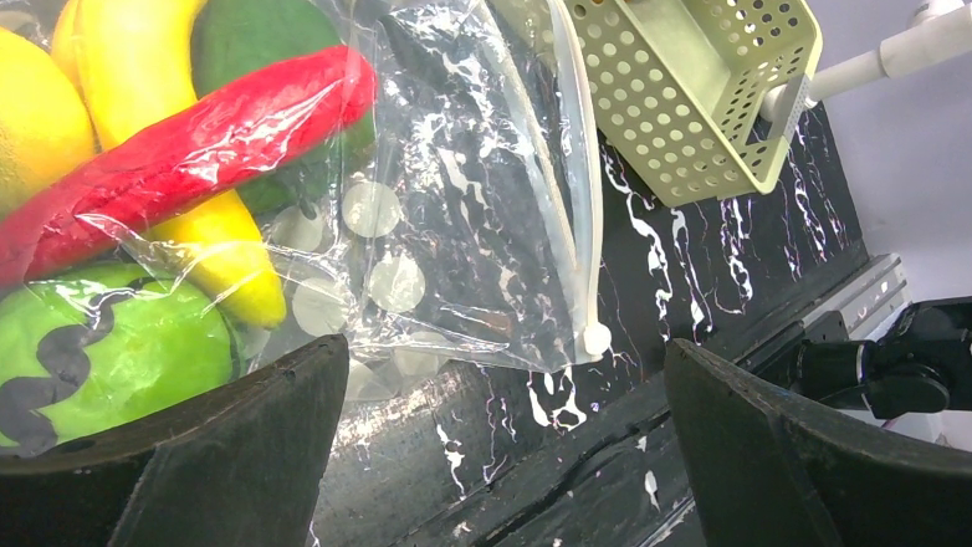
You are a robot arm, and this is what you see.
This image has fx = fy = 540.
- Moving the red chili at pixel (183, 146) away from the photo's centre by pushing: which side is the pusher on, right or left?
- right
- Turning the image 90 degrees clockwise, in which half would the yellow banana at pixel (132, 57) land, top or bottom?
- top
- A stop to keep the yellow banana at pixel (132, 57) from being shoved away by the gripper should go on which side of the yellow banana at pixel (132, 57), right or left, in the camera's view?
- left
